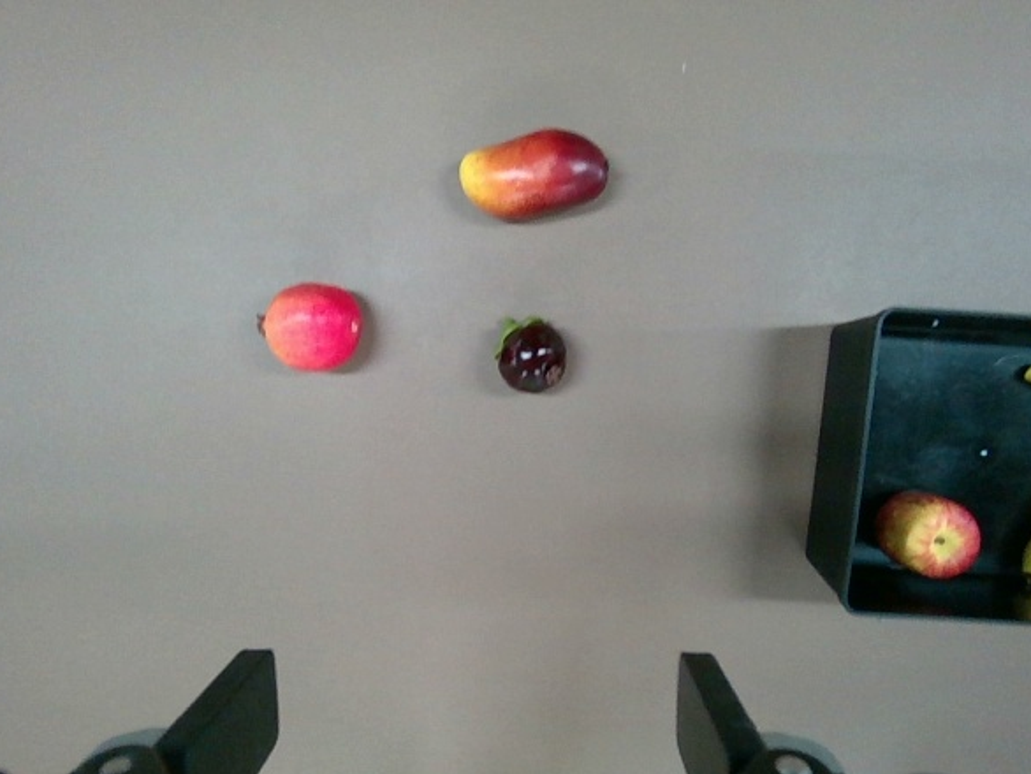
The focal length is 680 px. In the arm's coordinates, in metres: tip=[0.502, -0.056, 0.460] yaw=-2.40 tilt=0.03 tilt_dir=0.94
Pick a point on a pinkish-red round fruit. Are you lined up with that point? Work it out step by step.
Pinkish-red round fruit: at (312, 321)
Spot straight below the gripper: (524, 449)
Offset right in the image: about -0.168 m
Offset up in the image: about 0.116 m
Image right, in the arm's axes = (cos(yaw), sin(yaw)) = (cos(-2.40), sin(-2.40)) = (-0.737, -0.675)
Image up, in the arm's axes = (-sin(yaw), cos(yaw)) = (0.675, -0.737)
Move = offset right * image right + offset up * image up = -0.168 * (-0.737, -0.675) + 0.116 * (0.675, -0.737) = (0.202, 0.028) m
Target = tip + move = (0.502, -0.056) + (0.202, 0.028) = (0.704, -0.028) m
Distance to move = sqrt(0.202^2 + 0.028^2) = 0.204 m
Lined up (within 0.02 m)? 0.204 >= 0.02, so no
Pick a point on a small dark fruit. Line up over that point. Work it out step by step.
Small dark fruit: at (532, 350)
Spot straight below the gripper: (524, 449)
Offset right in the image: about 0.008 m
Offset up in the image: about 0.089 m
Image right, in the arm's axes = (cos(yaw), sin(yaw)) = (cos(-2.40), sin(-2.40)) = (-0.737, -0.675)
Image up, in the arm's axes = (-sin(yaw), cos(yaw)) = (0.675, -0.737)
Move = offset right * image right + offset up * image up = 0.008 * (-0.737, -0.675) + 0.089 * (0.675, -0.737) = (0.054, -0.071) m
Target = tip + move = (0.502, -0.056) + (0.054, -0.071) = (0.556, -0.127) m
Distance to move = sqrt(0.054^2 + (-0.071)^2) = 0.089 m
Already lined up (within 0.02 m)? 0.089 >= 0.02, so no
